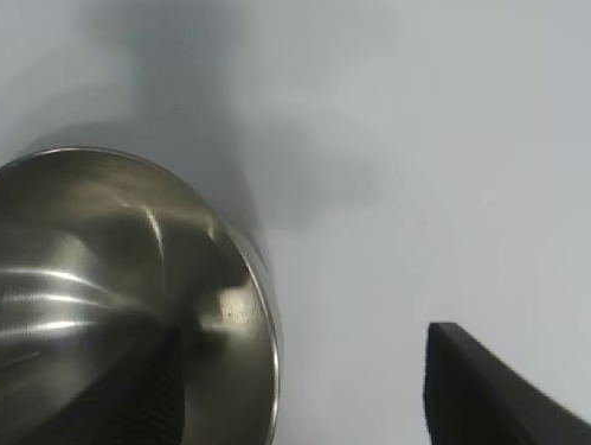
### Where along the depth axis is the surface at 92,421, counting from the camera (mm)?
~84 mm

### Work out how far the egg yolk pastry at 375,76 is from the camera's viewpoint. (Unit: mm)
egg yolk pastry not found

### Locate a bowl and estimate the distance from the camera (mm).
88,323, 361 mm

